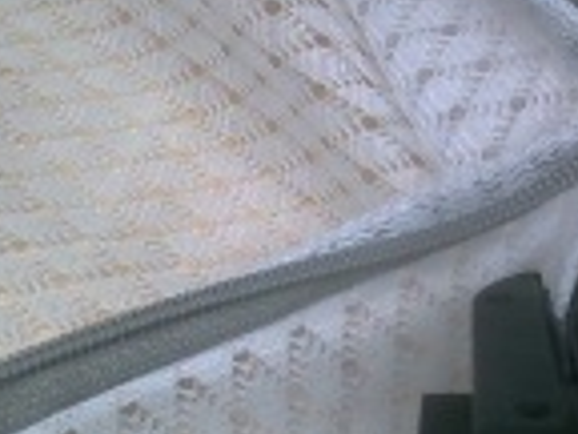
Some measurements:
### Does the spot at (198, 154) lie farther from the camera than the spot at (286, 383)?
Yep.

### Which is nearer to us in this shot, the spot at (78, 54) or the grey zipper at (114, 355)?
The grey zipper at (114, 355).

### I need to know which is nearer the camera, the spot at (74, 38) or the spot at (246, 315).
The spot at (246, 315).

### How far away from the viewer does the spot at (198, 347) sit?
10.6cm.

### What depth would a depth sensor at the camera report for the spot at (399, 70)?
14.0cm.

### Between the grey zipper at (114, 355) and the spot at (74, 38), what's the distance?
8.5cm.

